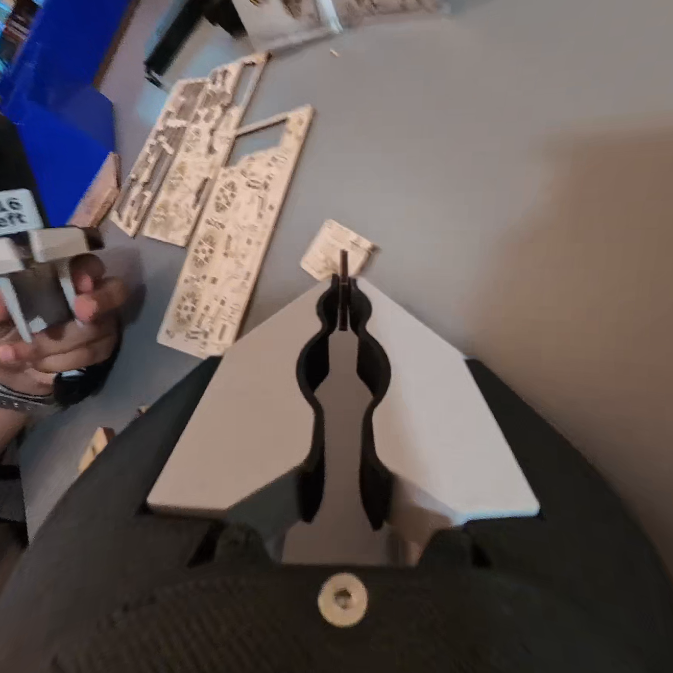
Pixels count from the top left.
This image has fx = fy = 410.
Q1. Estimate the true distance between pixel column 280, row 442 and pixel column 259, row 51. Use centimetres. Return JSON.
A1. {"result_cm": 35.0}

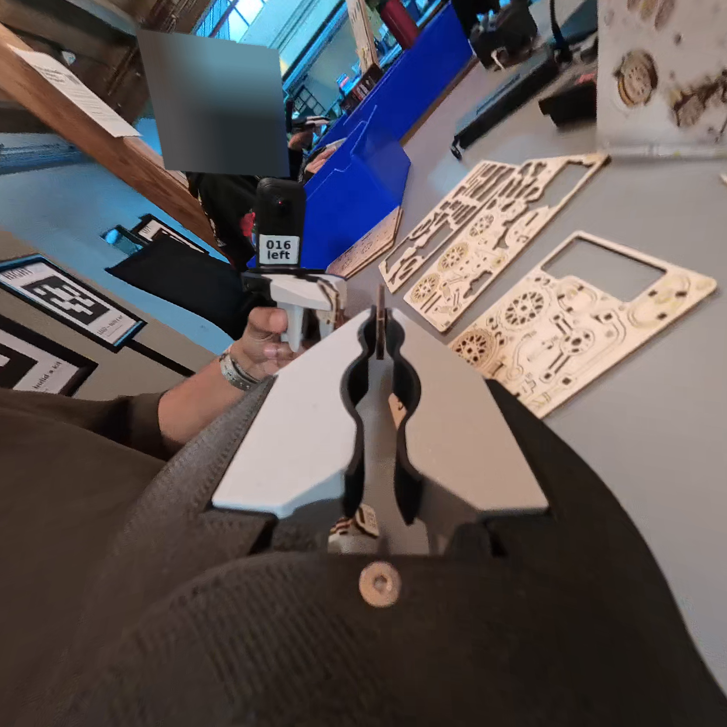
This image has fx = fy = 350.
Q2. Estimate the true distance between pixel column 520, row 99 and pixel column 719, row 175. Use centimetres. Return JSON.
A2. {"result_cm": 31.2}

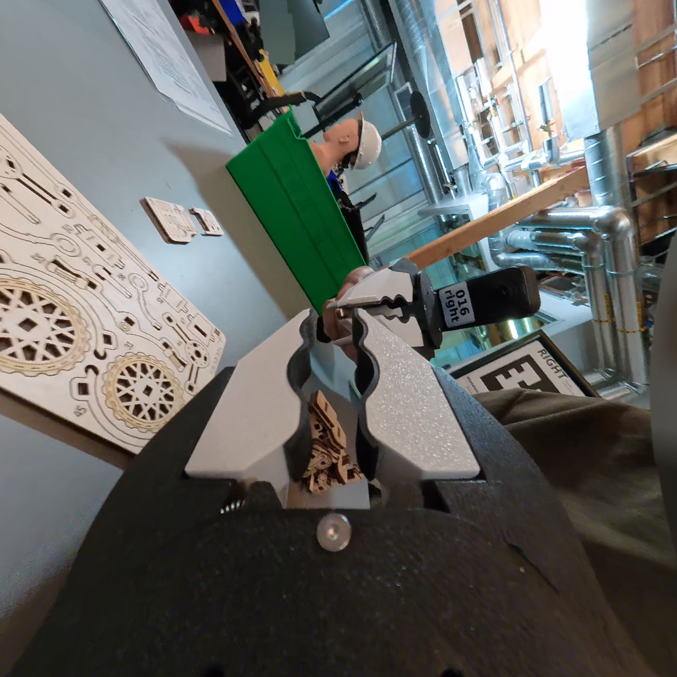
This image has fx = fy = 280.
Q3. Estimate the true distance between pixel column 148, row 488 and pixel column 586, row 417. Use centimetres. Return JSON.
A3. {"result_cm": 42.0}

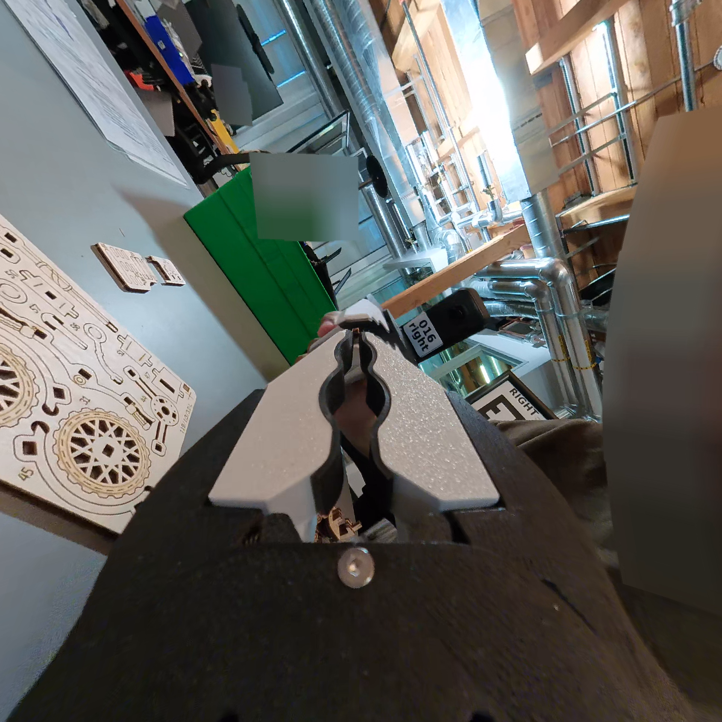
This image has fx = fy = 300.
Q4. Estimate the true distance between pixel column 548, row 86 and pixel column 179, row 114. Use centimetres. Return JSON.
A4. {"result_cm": 313.7}

